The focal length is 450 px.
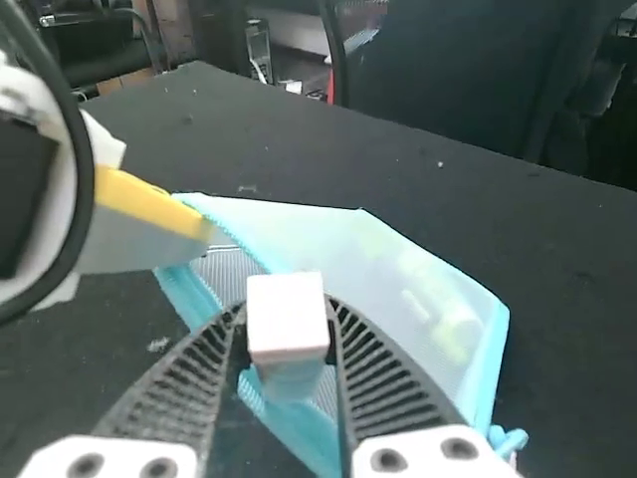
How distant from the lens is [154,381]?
0.093 metres

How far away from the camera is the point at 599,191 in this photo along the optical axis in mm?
377

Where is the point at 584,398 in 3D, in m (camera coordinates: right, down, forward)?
(0.140, 0.086, 0.243)

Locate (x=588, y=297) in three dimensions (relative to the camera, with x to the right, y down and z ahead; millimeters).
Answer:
(172, 38, 295)

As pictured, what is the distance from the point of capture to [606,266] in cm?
31.6

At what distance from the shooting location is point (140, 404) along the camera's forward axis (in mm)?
87

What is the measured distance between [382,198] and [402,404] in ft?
1.002

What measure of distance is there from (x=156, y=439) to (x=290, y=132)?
42.9 centimetres

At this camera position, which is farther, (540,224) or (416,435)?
(540,224)

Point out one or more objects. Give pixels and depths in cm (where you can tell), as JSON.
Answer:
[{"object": "pouch", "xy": [388, 274]}, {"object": "pink eraser", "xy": [289, 317], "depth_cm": 11.6}]

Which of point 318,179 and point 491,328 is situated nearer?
point 491,328

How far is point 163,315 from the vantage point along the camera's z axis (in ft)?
1.005

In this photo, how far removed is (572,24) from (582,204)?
1.203 feet

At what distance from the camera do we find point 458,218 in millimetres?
361

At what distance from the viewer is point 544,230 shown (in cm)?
34.5

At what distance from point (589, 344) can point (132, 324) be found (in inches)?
11.36

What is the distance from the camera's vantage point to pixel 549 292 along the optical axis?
0.300 metres

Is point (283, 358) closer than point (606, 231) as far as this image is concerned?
Yes
